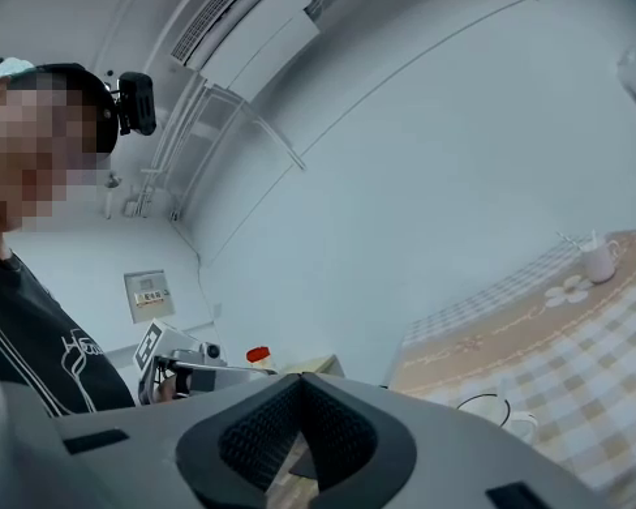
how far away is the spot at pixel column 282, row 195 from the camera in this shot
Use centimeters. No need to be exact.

Maybe 157 cm.

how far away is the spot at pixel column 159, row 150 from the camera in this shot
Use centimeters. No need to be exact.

Maybe 156 cm.

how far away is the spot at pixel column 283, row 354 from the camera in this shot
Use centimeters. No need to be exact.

Maybe 161 cm.

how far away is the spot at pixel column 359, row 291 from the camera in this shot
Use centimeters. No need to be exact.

Maybe 127 cm.

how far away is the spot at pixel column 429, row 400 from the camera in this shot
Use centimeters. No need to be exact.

Maybe 35 cm.

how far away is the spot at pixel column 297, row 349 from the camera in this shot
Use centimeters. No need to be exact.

Maybe 153 cm.

